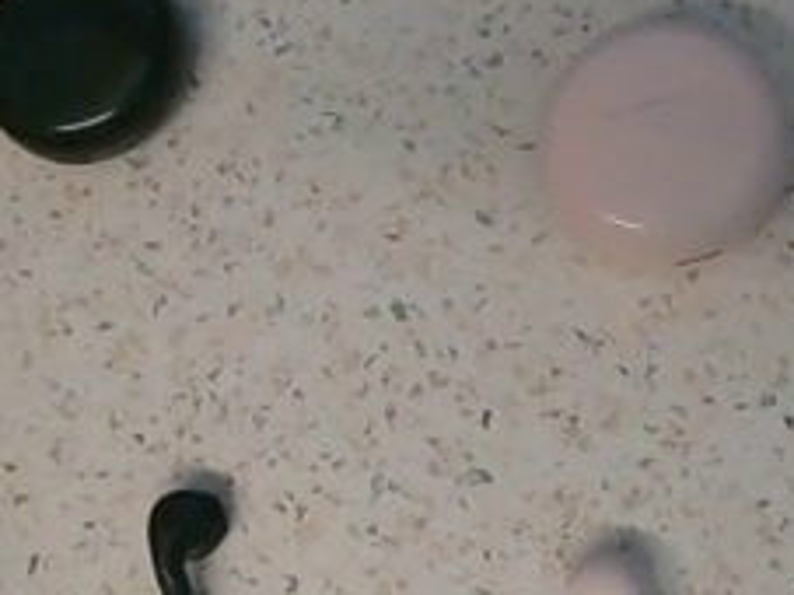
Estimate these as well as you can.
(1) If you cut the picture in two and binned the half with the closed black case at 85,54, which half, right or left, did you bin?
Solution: Left
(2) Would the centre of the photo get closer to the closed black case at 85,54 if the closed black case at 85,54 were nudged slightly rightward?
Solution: Yes
